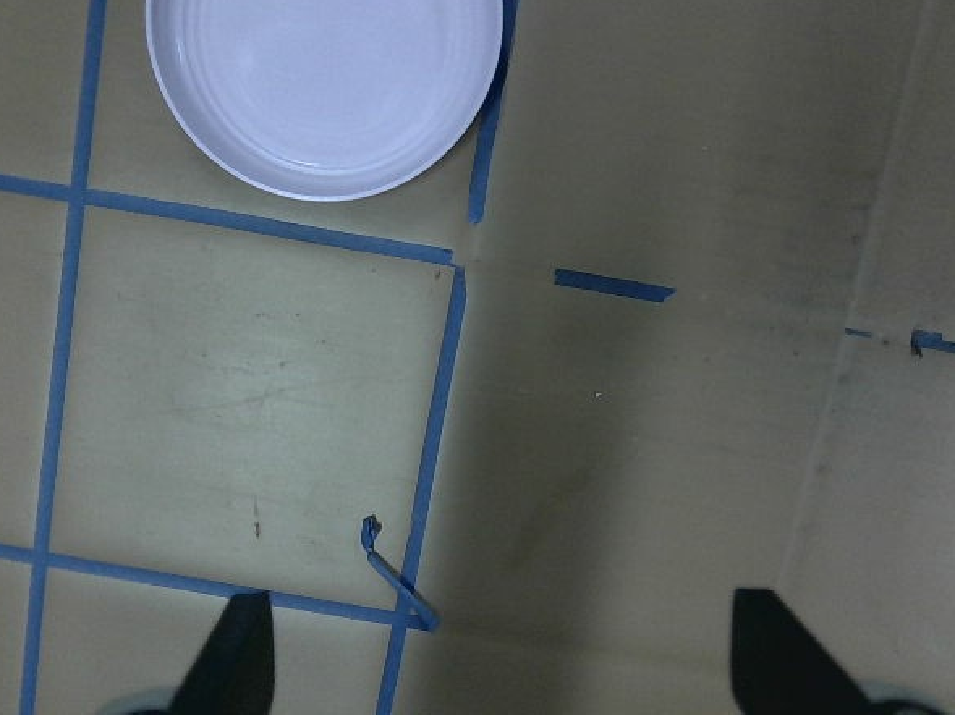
Q1. How far away along the pointing direction is the plate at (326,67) from the gripper fingertips? Round it.
A1. about 30 cm

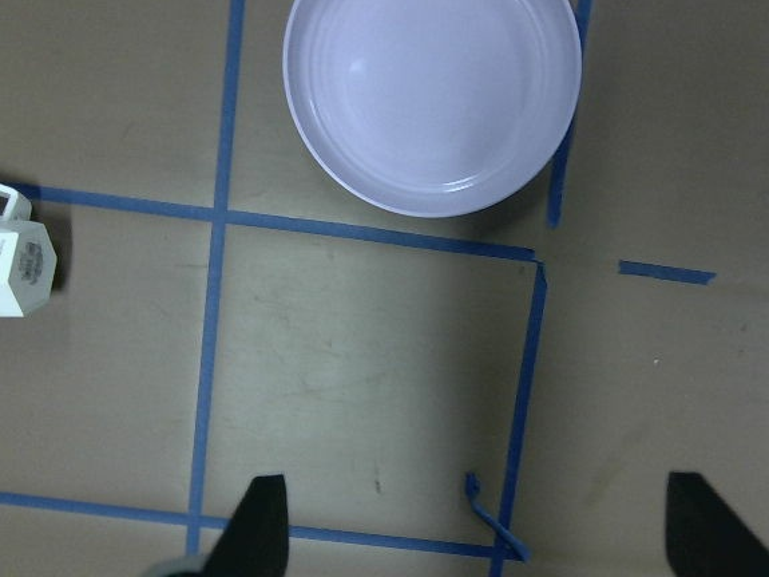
Q2. How far away along the pointing direction is the plate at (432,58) from the gripper fingertips? Round it.
A2. about 29 cm

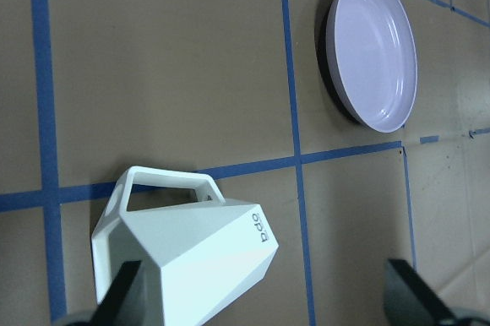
Q3. How far away along the pointing direction is the plate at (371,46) from the gripper fingertips? Round it.
A3. about 36 cm

